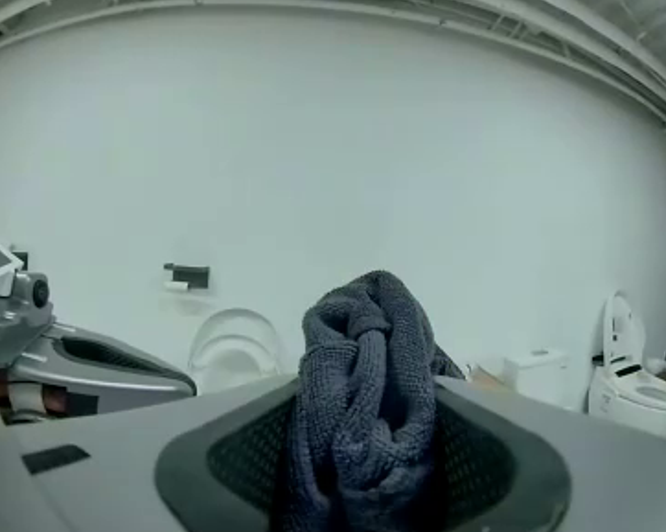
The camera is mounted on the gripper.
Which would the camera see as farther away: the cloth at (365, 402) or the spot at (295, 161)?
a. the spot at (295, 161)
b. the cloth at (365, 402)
a.

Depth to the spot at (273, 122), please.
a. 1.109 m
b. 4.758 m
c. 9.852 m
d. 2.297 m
a.

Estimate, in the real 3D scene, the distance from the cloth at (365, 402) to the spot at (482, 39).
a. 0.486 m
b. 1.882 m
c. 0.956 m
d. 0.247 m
b.

